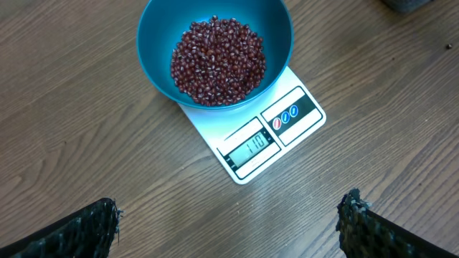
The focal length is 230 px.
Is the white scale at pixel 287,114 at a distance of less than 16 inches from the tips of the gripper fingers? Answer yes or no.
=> Yes.
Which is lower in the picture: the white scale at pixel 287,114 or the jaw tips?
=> The jaw tips.
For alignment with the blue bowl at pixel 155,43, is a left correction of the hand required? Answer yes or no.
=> Yes.
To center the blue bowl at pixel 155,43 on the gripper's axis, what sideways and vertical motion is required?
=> Left: 3.5 inches and up: 1.7 inches.
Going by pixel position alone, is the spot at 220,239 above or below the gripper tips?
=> Below.
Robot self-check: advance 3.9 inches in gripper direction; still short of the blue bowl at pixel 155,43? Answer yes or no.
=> Yes.
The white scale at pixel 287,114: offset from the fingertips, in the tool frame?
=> Right: 3.0 inches, down: 1.8 inches and forward: 8.6 inches.
